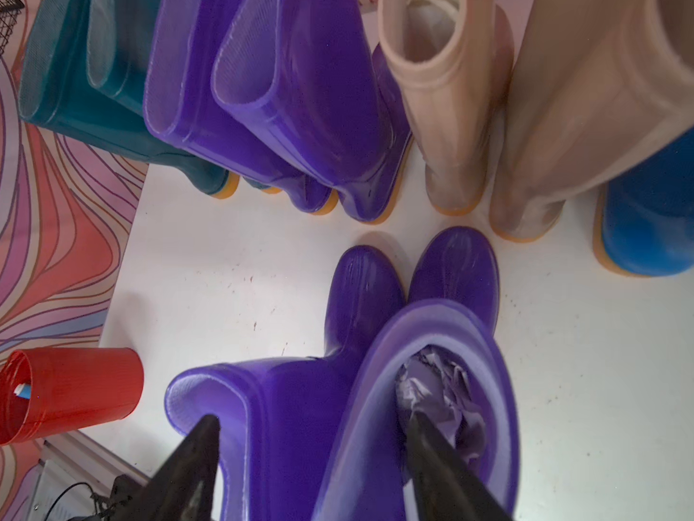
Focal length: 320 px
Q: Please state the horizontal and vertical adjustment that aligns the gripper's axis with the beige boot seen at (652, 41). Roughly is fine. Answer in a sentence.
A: The sideways and vertical offset from the gripper's axis to the beige boot seen at (652, 41) is 4 in right and 4 in up.
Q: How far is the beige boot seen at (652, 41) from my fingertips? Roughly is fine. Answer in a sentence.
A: Right now, the beige boot seen at (652, 41) is 6 in from the gripper tips.
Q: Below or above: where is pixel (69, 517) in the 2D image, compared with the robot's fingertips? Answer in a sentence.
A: In the 2D image, pixel (69, 517) is below the robot's fingertips.
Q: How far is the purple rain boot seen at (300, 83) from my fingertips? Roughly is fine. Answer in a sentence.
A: Right now, the purple rain boot seen at (300, 83) is 6 in from the gripper tips.
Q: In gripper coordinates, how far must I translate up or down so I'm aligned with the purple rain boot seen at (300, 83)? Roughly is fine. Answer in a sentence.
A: The TCP, moving up or down in the gripper's own frame to center on the purple rain boot seen at (300, 83), needs to go 3 in up.
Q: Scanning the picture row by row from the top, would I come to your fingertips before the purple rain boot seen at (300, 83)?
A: No.
